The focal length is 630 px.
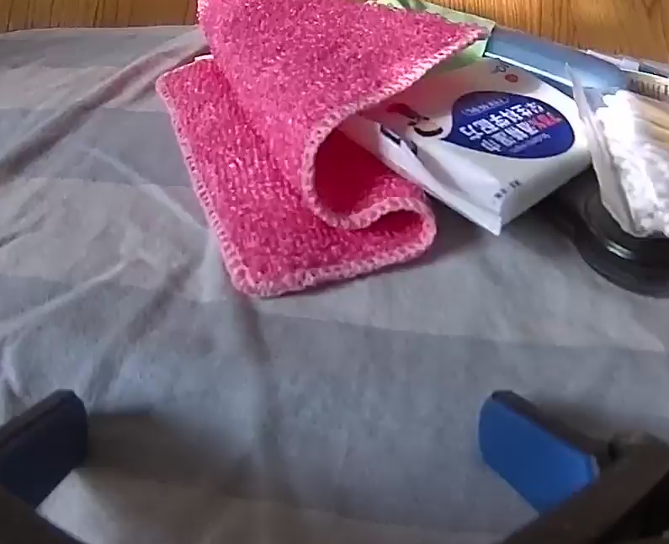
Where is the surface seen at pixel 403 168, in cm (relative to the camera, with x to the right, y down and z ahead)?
(2.3, -3.4, 20.3)

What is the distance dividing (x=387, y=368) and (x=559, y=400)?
0.161 ft

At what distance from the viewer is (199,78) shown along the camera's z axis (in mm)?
284

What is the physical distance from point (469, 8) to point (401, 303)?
33.0 cm

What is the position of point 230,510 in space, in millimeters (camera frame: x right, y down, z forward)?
(-23, 54, 135)

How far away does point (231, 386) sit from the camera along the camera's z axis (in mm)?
163

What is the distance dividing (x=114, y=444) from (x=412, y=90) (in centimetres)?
16.1

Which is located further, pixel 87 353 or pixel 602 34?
pixel 602 34

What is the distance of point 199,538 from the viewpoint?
0.129 m

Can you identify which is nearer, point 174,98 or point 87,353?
point 87,353

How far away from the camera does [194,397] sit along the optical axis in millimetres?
159

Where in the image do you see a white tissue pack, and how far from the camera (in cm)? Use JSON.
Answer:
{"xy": [496, 147], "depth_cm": 20.6}

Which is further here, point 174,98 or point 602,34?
point 602,34

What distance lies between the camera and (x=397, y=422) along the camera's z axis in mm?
158

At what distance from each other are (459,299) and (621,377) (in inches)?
2.21

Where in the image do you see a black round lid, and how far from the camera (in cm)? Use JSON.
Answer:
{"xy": [639, 257], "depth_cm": 19.1}

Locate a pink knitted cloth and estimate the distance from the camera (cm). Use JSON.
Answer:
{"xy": [294, 130], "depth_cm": 19.9}

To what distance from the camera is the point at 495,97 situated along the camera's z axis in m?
0.234

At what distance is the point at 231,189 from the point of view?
0.215m

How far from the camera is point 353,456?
0.149 meters
